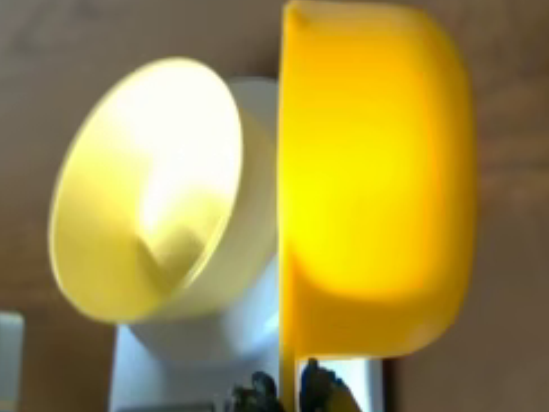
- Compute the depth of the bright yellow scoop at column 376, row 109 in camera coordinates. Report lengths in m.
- Its depth is about 0.102 m.
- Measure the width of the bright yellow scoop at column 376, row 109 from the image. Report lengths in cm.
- The bright yellow scoop at column 376, row 109: about 2.8 cm.
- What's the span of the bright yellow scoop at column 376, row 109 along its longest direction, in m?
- 0.053 m end to end.
